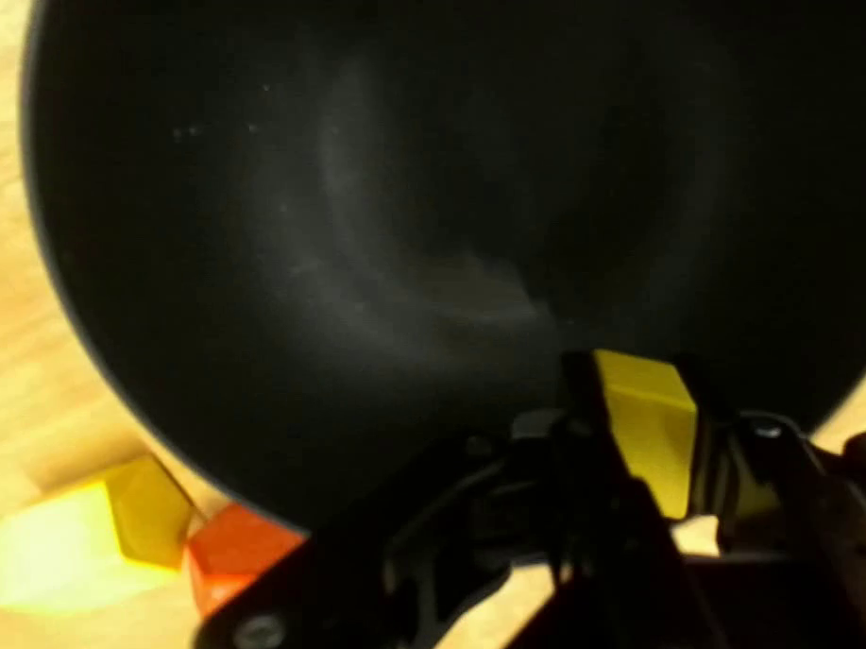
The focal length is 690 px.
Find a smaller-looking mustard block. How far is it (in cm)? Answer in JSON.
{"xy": [83, 549], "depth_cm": 19.8}
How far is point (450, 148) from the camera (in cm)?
18.2
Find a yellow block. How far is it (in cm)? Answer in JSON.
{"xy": [650, 404], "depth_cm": 14.0}
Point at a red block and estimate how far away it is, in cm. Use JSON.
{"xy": [238, 544], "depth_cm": 21.9}
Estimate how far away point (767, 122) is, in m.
0.170
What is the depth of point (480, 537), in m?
0.119
